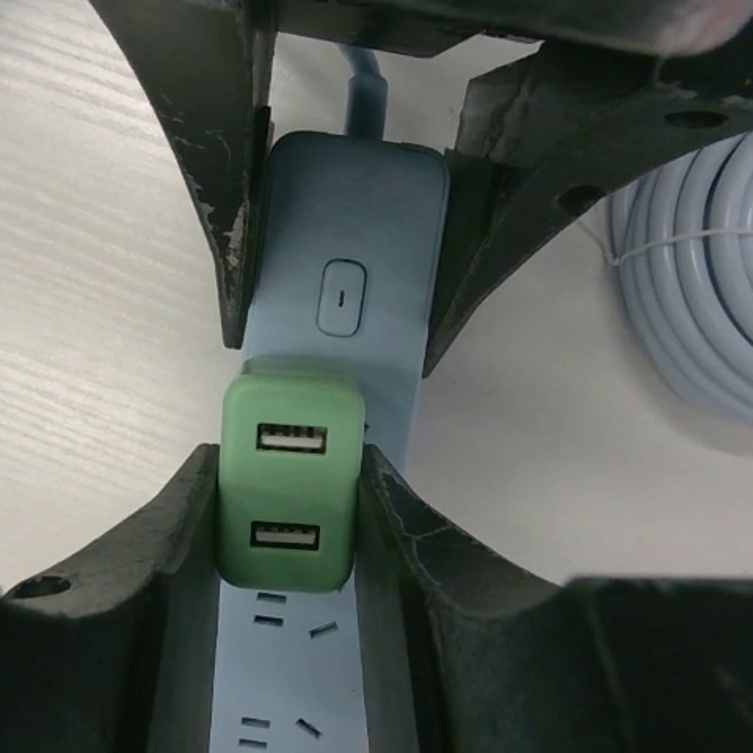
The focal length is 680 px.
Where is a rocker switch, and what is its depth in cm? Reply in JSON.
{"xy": [342, 297], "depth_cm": 16.0}
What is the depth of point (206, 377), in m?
0.22
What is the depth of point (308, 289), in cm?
16.0
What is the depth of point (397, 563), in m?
0.08
